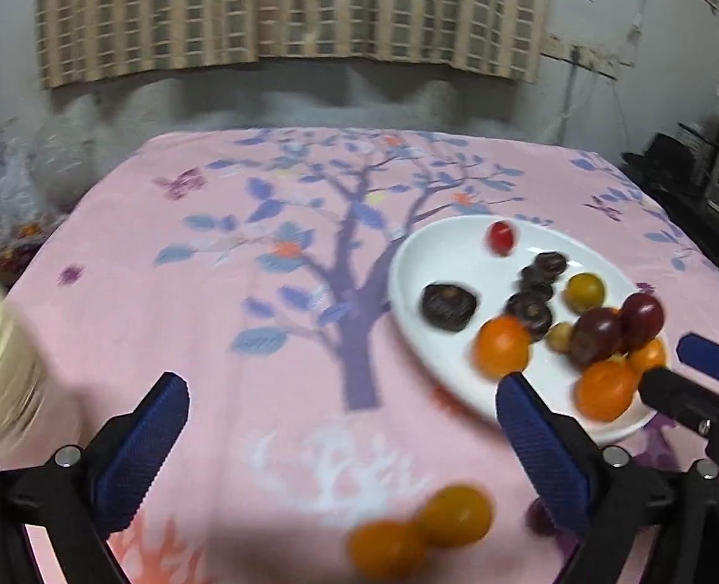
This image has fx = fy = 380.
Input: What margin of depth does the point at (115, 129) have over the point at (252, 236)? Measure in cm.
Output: 55.0 cm
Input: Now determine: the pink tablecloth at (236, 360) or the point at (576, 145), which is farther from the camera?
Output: The point at (576, 145)
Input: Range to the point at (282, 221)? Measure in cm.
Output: 37.6 cm
